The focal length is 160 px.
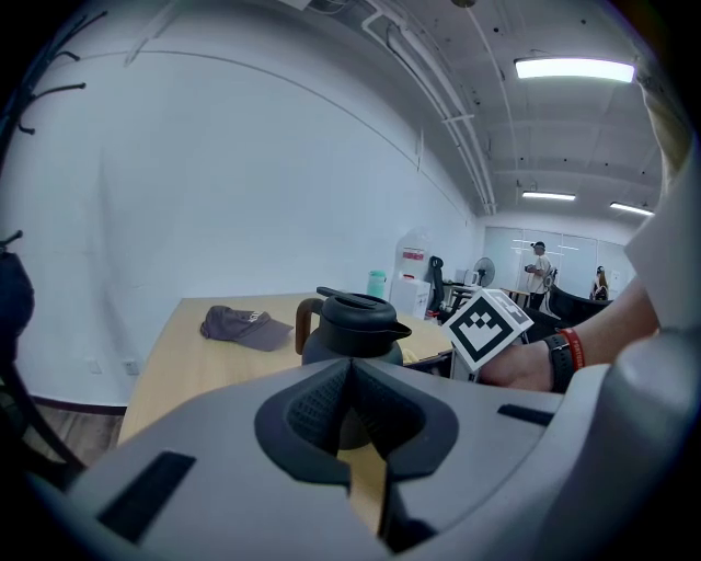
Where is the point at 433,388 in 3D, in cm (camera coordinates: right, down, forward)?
(3.9, 5.3, 6.6)

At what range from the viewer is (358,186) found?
120.0cm

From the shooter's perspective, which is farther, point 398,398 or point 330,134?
point 330,134

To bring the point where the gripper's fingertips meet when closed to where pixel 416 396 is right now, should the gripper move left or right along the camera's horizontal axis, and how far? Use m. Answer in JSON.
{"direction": "right", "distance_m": 0.021}

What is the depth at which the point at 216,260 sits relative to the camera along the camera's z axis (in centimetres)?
70.9

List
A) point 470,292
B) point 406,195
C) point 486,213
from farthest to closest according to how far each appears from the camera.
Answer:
1. point 486,213
2. point 470,292
3. point 406,195

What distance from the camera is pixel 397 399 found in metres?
0.066

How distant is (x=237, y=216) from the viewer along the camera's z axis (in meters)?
0.737

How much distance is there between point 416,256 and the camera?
5.031 ft

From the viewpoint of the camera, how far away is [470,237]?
3439mm

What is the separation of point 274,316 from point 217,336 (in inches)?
10.28

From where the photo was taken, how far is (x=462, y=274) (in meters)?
2.520

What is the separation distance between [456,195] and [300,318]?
11.208 feet

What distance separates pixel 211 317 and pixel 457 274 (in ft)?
10.397

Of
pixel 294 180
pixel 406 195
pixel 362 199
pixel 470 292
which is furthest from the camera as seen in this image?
pixel 470 292

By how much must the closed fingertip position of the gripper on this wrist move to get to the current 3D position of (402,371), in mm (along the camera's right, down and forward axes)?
(21, 1, -25)

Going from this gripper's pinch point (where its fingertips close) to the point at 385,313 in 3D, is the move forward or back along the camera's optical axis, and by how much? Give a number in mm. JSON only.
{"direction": "forward", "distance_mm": 71}

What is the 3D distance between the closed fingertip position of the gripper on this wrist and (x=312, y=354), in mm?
102

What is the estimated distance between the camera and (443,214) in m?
2.259

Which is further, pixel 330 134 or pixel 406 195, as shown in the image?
pixel 406 195

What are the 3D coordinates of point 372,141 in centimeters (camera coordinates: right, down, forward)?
(18.9, -118.2, 120.8)

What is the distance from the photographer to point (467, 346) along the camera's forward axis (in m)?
0.154

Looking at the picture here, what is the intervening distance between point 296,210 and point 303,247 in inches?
8.91

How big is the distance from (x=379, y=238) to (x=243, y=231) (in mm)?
1064

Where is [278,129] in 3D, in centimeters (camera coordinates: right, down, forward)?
(-43.1, -87.9, 74.9)

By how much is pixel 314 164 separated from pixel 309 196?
0.224m
